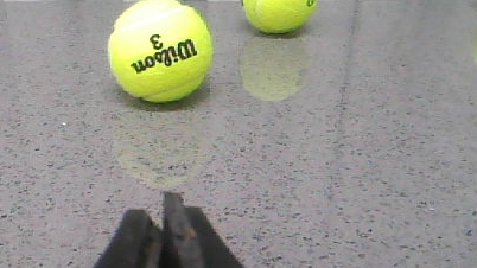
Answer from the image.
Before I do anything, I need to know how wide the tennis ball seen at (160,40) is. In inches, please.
2.6 inches
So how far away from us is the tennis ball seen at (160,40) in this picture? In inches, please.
13.9 inches
